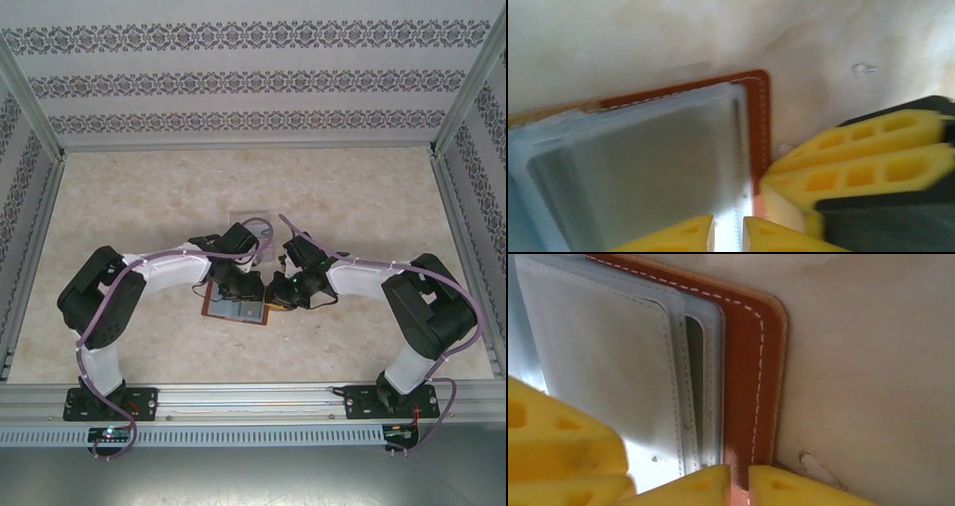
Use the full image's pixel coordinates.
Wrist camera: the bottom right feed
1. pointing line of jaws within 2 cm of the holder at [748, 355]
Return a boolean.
False
